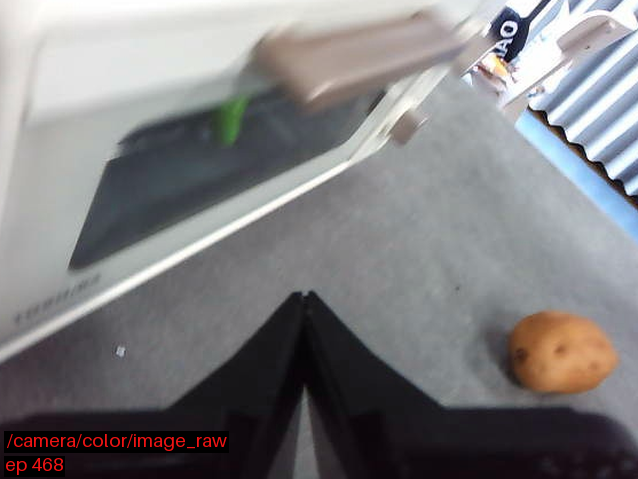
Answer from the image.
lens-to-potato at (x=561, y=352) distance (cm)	38.9
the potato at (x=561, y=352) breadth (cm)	6.1
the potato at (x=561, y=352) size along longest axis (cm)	8.7
